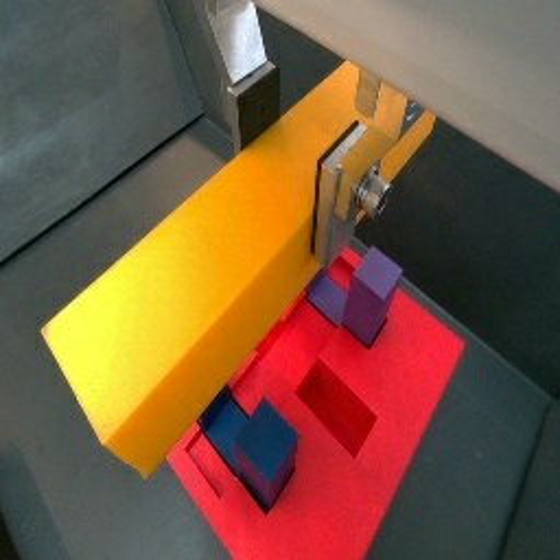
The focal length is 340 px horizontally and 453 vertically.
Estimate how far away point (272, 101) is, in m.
0.14
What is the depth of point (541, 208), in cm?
27.8
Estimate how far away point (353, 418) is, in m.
0.31
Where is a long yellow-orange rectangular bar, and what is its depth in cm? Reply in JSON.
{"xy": [152, 342], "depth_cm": 9.9}
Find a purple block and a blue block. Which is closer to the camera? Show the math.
Purple block: pixel (375, 283), depth: about 27.2 cm
Blue block: pixel (265, 449), depth: about 21.4 cm
Depths: 21.4 < 27.2
Answer: blue block
